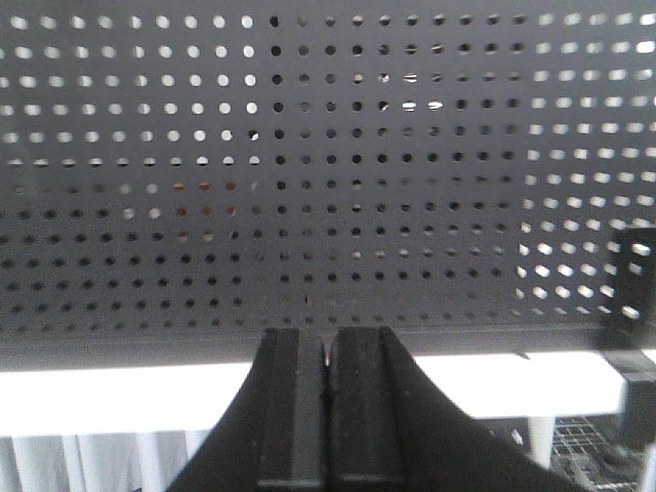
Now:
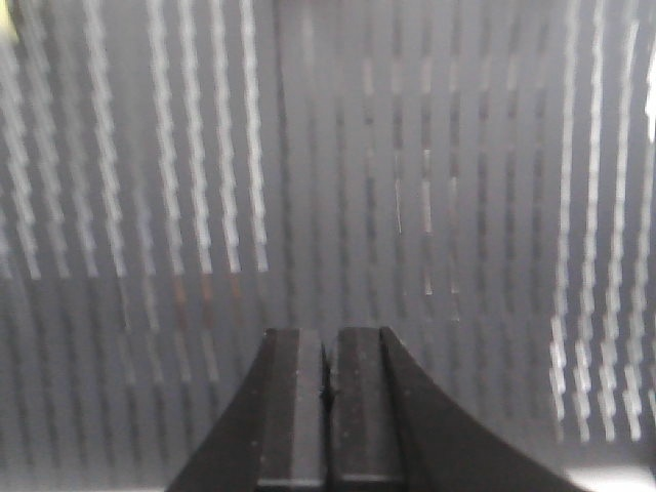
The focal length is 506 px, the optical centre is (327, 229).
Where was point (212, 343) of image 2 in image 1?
[209, 231]
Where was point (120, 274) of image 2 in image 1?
[121, 162]
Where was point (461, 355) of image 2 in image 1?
[433, 245]
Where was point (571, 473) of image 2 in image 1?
[525, 350]
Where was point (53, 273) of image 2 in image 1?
[60, 163]
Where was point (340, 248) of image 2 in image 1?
[326, 146]
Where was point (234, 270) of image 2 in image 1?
[226, 163]
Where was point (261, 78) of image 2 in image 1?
out of view
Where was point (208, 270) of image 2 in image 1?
[204, 163]
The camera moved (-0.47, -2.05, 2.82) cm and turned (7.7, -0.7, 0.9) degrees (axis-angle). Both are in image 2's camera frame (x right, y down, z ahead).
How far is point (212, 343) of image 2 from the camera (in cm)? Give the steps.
In image 1: (209, 231)
Lens distortion: small
With the camera's turn undone = (209, 231) rotated by (-7.7, 0.7, -0.9) degrees = (215, 301)
Disparity in y = 301 - 343 = -42 px
Pixels from centre = 301 - 229 = 72 px
Depth = (focal length × move down - pixels from centre × move ahead) / disparity = (506 × (-2.05) - 72 × 2.82) / (-42) = (-1037.3 - 203.04) / (-42) = -1240.34 / (-42) = 29.5 cm
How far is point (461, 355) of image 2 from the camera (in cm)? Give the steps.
In image 1: (433, 245)
Lens distortion: small
With the camera's turn undone = (433, 245) rotated by (-7.7, 0.7, -0.9) degrees = (442, 312)
Disparity in y = 312 - 355 = -43 px
Pixels from centre = 312 - 229 = 83 px
Depth = (focal length × move down - pixels from centre × move ahead) / disparity = (506 × (-2.05) - 83 × 2.82) / (-43) = (-1037.3 - 234.06) / (-43) = -1271.36 / (-43) = 29.6 cm
